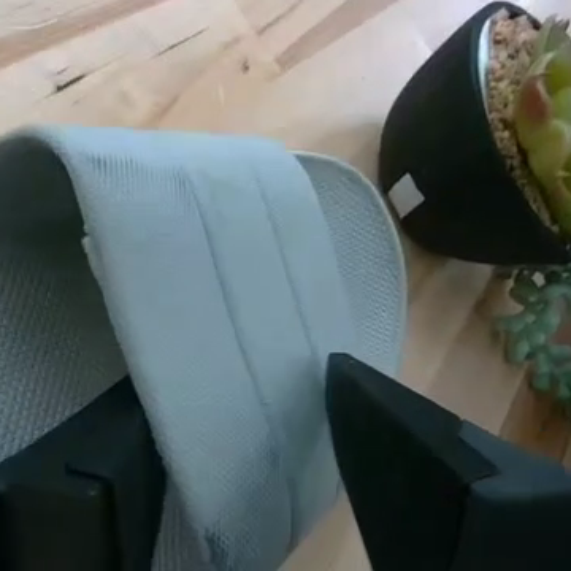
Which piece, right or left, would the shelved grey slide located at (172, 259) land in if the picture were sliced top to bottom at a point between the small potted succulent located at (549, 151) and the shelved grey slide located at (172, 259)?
left
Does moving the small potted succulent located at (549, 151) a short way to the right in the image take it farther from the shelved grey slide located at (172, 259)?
yes
